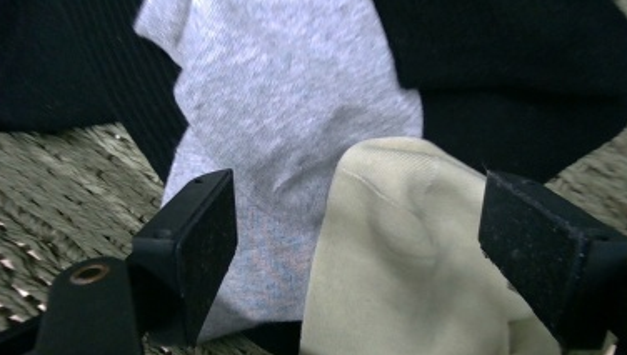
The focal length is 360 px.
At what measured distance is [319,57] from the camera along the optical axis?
0.12 m

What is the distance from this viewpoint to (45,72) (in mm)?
144

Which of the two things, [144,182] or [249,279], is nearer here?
[249,279]

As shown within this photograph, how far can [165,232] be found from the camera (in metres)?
0.07

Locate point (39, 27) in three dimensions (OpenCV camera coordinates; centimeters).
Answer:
(-10.7, -5.9, 14.3)

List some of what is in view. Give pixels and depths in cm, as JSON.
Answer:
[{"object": "smooth cream sock", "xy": [406, 277], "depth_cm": 12.6}]

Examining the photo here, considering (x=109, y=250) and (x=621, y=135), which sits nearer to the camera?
(x=621, y=135)

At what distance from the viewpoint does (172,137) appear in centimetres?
14.0

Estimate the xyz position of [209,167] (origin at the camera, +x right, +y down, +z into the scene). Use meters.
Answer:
(-0.034, -0.003, 0.122)

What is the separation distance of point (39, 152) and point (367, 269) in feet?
0.49

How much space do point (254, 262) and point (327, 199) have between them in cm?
3.5

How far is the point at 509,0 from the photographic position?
122 mm

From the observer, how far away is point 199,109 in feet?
0.39

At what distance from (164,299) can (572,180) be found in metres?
0.14

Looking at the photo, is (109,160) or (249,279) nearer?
(249,279)

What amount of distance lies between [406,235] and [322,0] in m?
0.09

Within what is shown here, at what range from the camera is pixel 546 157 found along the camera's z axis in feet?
0.43

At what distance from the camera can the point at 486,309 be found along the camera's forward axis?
0.13m
